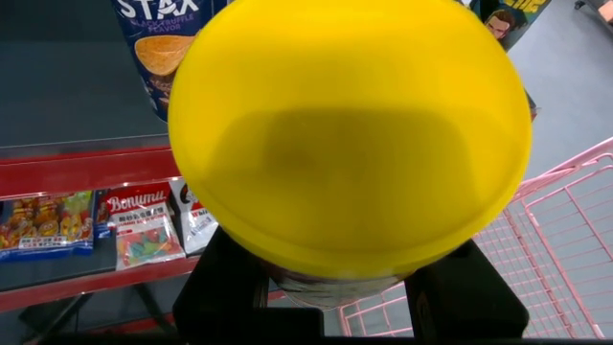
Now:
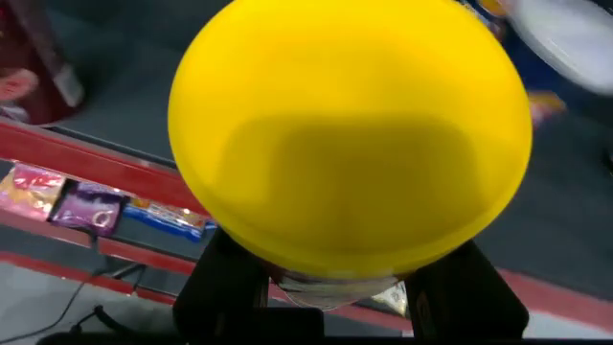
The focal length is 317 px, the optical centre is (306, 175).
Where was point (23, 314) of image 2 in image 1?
out of view
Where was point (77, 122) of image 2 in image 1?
out of view
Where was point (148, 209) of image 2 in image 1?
[19, 245]
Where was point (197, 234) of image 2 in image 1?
[89, 245]
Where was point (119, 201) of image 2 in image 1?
out of view
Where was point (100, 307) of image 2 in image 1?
out of view
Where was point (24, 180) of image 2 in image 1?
out of view
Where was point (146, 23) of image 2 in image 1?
out of view
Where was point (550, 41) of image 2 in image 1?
out of view
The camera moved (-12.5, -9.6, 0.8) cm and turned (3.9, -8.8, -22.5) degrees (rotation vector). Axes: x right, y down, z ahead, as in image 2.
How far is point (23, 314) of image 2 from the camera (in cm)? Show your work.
Match in image 1: out of view, so can't triangulate
Depth by eye ≈ 97.2 cm
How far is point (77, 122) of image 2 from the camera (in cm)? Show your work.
Match in image 1: out of view, so can't triangulate
Depth by eye ≈ 30.0 cm
